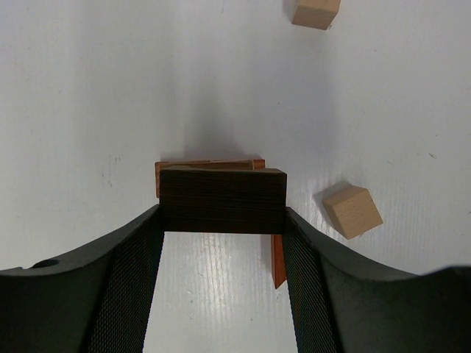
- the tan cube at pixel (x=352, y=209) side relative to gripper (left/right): right
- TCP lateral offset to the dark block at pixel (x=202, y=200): left 1 cm
